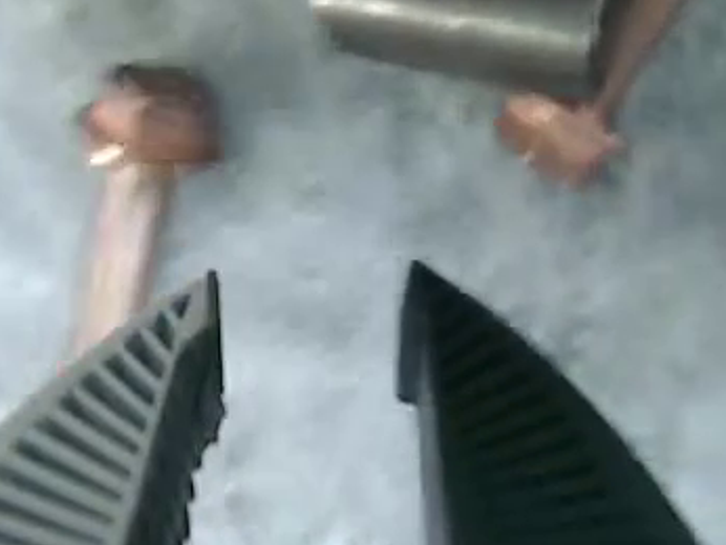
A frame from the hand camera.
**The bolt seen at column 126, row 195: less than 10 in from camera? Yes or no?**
Yes

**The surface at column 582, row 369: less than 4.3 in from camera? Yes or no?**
No

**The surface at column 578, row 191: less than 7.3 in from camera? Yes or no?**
Yes

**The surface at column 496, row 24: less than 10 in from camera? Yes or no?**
Yes

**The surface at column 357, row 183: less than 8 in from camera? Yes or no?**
Yes

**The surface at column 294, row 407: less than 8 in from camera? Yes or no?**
Yes

